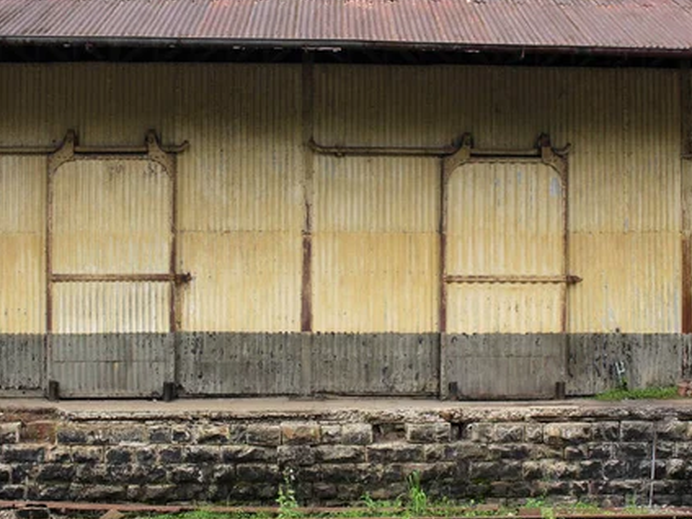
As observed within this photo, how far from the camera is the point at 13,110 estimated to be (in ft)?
29.2

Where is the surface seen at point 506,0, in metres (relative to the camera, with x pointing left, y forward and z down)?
(-2.01, 9.01, -3.23)

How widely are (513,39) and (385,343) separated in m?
3.72

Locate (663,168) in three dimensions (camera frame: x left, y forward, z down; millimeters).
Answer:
(-3890, 8646, -1112)

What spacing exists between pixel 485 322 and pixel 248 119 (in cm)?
374

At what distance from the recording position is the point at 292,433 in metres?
7.83

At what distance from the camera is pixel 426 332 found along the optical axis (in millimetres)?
8603

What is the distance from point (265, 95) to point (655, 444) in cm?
606

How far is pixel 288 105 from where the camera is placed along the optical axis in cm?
879

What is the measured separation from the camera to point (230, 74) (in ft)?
29.0

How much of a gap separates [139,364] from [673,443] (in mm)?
6207

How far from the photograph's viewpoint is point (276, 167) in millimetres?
8761

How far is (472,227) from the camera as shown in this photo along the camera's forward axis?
861 centimetres

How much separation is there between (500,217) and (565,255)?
91 cm

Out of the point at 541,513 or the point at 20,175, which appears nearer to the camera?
the point at 541,513

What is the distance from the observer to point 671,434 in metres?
7.79

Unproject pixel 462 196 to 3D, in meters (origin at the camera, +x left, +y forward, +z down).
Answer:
(-1.41, 8.63, -0.76)

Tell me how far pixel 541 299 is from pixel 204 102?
4687mm

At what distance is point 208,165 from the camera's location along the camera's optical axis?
879 cm
